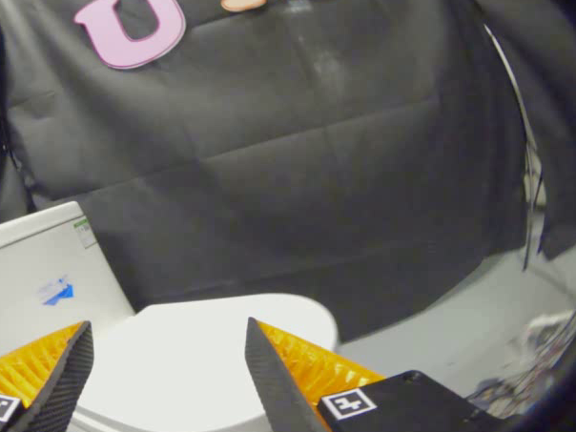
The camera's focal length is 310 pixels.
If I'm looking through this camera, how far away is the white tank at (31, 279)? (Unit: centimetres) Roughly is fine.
38 centimetres

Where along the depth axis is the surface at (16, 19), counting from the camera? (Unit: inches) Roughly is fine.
20 inches

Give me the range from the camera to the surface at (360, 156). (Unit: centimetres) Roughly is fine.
71 centimetres

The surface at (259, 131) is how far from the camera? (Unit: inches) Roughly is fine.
27 inches

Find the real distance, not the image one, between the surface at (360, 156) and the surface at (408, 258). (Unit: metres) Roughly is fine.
0.33 metres

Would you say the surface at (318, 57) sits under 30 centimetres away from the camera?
No

